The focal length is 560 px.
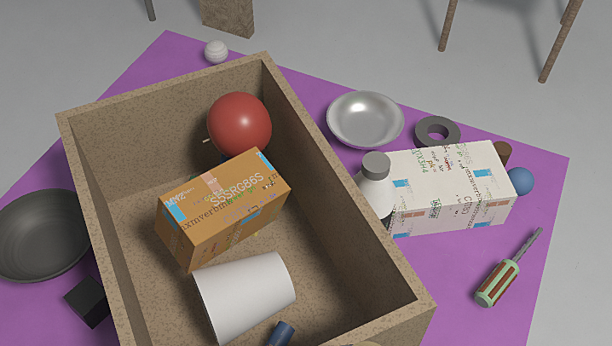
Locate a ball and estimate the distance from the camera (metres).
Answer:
(216, 52), 0.911 metres

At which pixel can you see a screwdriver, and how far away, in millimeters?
(501, 276), 673 millimeters

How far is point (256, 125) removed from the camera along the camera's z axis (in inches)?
24.82

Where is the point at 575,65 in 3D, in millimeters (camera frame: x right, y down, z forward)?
(1005, -401, 2122)

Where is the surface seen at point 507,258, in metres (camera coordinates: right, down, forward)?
(0.256, 0.109, 0.717)

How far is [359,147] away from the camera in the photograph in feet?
2.615

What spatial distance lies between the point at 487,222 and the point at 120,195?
490mm

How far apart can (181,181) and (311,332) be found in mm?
285

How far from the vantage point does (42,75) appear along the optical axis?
205.9cm

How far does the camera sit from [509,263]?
0.684m

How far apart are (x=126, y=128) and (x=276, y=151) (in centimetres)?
20.5

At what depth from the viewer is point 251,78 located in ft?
2.332

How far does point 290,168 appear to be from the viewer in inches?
29.26

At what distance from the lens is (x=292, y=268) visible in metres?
0.701

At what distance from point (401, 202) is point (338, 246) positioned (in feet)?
0.322

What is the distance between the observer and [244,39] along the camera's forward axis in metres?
2.197

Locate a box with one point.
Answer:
[448,188]
